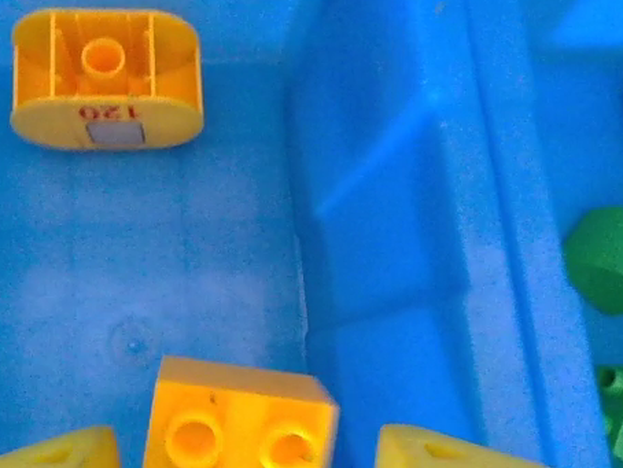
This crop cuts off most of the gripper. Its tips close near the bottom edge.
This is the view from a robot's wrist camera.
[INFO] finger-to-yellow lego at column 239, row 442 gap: 3 millimetres
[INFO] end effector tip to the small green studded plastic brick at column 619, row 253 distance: 175 millimetres
